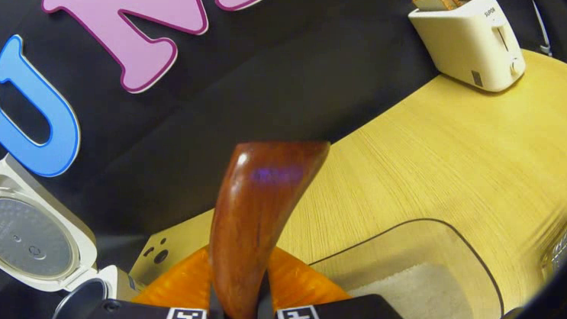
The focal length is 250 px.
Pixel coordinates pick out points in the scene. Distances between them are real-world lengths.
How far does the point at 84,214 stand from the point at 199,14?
583 millimetres

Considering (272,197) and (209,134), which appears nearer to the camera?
(272,197)

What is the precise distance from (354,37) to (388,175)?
277mm

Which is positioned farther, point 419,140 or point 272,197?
point 419,140

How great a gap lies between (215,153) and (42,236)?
376mm

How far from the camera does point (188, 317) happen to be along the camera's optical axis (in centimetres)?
6.3

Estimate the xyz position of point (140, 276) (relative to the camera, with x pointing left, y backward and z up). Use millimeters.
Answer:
(362, -516, -380)

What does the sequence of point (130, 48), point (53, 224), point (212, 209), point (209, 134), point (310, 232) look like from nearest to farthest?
point (53, 224)
point (130, 48)
point (310, 232)
point (209, 134)
point (212, 209)

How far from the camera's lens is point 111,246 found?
0.576m

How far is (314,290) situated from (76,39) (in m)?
0.464

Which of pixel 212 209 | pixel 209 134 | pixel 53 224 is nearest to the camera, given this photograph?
pixel 53 224

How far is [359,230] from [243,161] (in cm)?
31.4

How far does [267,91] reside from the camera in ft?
1.355

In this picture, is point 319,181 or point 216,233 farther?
point 319,181

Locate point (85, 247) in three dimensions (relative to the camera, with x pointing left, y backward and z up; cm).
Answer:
(28.6, -25.8, -16.5)

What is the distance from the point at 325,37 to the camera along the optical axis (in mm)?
370

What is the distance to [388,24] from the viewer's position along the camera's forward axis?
14.65 inches

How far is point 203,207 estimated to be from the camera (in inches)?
23.35

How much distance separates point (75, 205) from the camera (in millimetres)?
426

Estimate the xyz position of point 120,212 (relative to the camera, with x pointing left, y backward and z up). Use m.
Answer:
(0.407, -0.514, -0.167)

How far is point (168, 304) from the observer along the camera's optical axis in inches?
2.85

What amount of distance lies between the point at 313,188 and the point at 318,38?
31.6 centimetres

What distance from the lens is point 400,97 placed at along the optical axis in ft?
1.637
